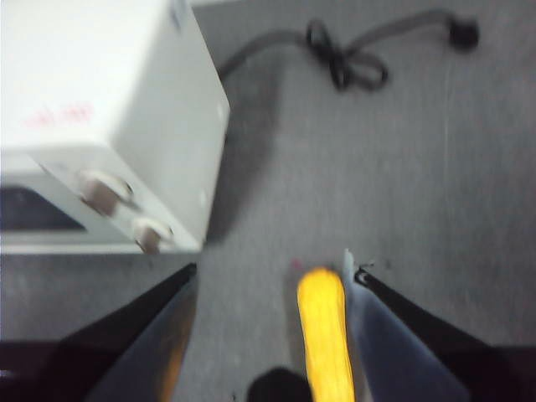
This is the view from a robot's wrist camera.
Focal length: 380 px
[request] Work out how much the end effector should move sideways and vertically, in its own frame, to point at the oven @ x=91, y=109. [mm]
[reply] 121 left, 37 up
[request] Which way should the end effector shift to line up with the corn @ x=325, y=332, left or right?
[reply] right
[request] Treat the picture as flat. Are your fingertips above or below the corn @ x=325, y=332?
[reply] above
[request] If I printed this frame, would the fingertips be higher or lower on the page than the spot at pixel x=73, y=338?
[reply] higher
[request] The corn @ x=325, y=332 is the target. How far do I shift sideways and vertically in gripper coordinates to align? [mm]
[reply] 42 right, 142 down
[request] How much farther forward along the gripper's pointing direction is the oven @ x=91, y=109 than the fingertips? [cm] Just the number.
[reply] 14.1
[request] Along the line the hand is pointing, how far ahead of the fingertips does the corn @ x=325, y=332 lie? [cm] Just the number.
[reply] 13.6
